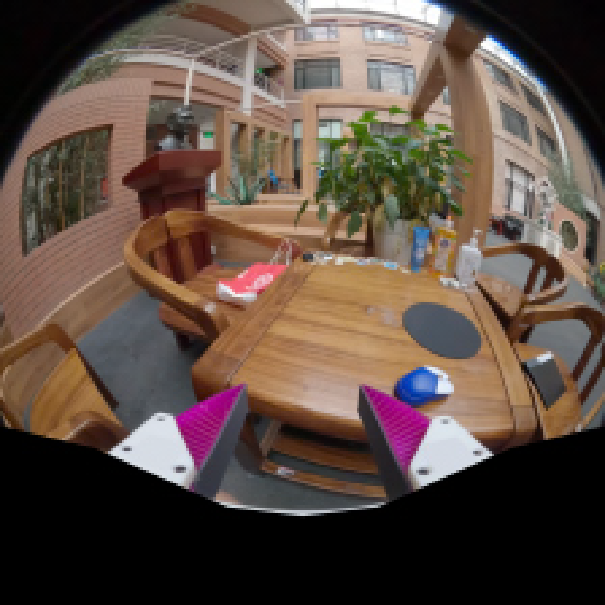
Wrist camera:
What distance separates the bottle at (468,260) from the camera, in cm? Close to 67.0 centimeters.
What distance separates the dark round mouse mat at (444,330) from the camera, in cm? Close to 47.4 centimeters.
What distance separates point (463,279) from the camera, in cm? Close to 70.5 centimeters.
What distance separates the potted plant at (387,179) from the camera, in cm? Close to 99.9 centimeters.
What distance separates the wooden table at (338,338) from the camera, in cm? Close to 46.3 centimeters.
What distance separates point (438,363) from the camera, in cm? Close to 39.3 centimeters.
